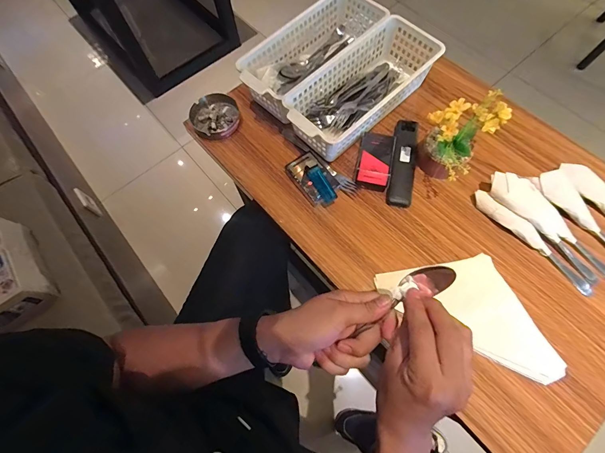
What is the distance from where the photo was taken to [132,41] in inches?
43.58

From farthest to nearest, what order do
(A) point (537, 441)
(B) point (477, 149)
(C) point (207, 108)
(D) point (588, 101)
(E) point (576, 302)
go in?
(D) point (588, 101) → (C) point (207, 108) → (B) point (477, 149) → (E) point (576, 302) → (A) point (537, 441)

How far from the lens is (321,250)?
51.9 centimetres

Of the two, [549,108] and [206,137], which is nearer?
[206,137]

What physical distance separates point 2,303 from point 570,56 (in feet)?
6.191

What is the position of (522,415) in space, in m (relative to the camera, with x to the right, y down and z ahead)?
(0.292, 0.251, 0.420)

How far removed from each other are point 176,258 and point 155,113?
61.9 centimetres

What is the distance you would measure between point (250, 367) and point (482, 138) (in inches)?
21.35

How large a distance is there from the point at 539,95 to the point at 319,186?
119.6cm

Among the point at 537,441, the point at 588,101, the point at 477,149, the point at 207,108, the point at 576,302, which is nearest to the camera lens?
the point at 537,441

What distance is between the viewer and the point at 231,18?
1210 mm

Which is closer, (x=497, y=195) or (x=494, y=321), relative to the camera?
(x=494, y=321)

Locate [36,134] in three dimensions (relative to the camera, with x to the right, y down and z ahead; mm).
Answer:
(-783, -272, 930)

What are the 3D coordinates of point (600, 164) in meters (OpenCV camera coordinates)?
(0.521, -0.109, 0.553)

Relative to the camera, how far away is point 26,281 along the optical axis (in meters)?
0.598

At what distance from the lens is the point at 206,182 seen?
4.232 ft

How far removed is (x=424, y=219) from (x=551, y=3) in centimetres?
141.2

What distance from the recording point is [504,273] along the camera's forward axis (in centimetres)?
48.7

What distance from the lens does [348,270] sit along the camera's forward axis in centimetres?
50.3

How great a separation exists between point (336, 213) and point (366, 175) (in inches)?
3.22

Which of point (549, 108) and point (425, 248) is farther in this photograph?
point (549, 108)

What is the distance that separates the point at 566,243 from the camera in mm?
485

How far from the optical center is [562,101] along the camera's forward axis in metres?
1.204
